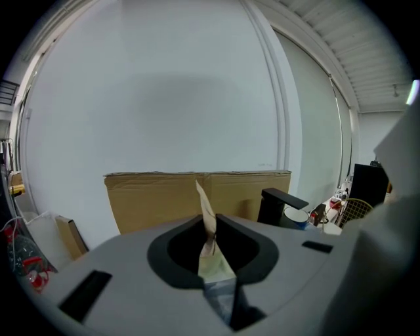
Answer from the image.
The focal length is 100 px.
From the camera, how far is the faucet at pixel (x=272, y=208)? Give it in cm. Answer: 19.2 centimeters.
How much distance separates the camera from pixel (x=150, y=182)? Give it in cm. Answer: It's about 23.8 centimeters away.
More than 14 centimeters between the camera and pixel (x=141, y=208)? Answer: yes
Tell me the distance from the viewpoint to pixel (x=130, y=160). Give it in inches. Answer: Estimated at 9.2 inches.
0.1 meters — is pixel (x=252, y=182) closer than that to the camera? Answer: no
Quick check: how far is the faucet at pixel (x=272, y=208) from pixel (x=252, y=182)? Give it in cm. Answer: Just about 10.0 centimeters.
